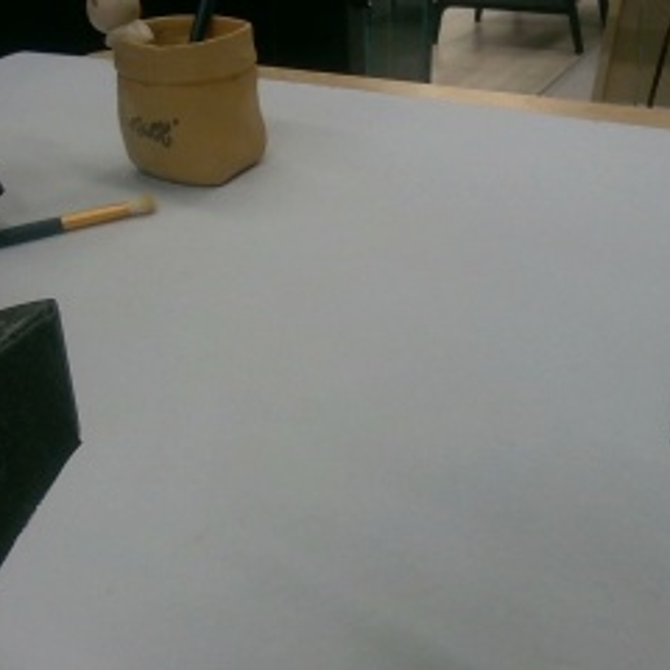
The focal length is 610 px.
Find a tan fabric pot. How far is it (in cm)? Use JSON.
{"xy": [191, 115], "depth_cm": 32.2}
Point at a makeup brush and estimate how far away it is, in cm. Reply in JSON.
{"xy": [71, 221], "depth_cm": 31.4}
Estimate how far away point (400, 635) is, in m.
0.140
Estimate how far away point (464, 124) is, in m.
0.404
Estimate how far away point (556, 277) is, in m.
0.250
